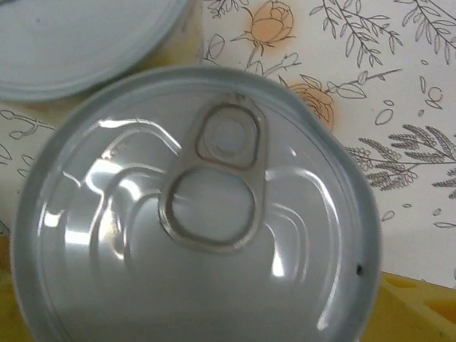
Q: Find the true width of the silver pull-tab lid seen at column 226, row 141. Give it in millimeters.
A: Probably around 23 mm.
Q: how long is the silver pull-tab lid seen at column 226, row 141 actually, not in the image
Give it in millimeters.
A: Roughly 36 mm.
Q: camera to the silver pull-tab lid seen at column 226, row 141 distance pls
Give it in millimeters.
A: 77 mm, roughly.
